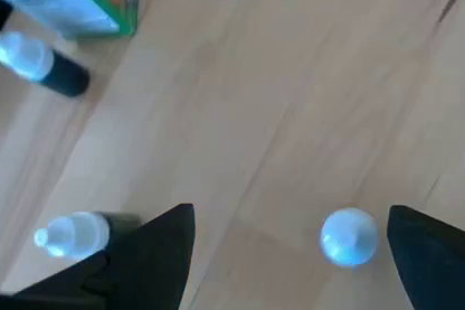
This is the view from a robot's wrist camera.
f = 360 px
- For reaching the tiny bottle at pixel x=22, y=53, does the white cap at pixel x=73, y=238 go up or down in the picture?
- Up.
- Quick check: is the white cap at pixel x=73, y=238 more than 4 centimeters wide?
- No.
